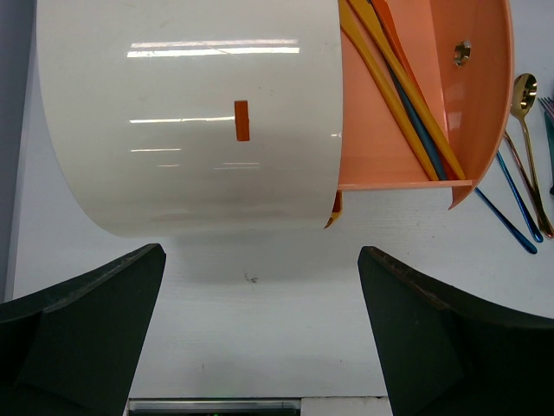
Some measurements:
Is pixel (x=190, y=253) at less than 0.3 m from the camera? No
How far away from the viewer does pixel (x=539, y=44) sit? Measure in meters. 0.461
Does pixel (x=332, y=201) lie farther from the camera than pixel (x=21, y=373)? Yes
